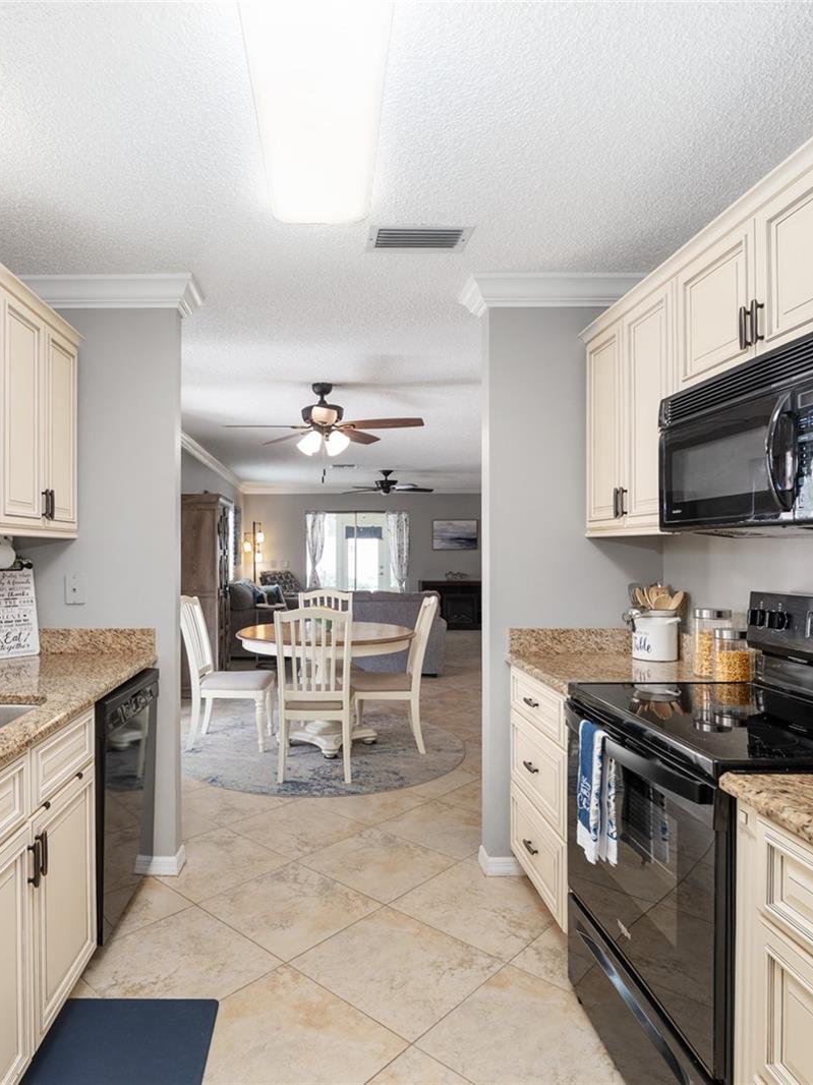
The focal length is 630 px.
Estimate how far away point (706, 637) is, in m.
2.105
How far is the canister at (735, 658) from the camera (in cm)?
207.5
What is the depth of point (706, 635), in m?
2.105
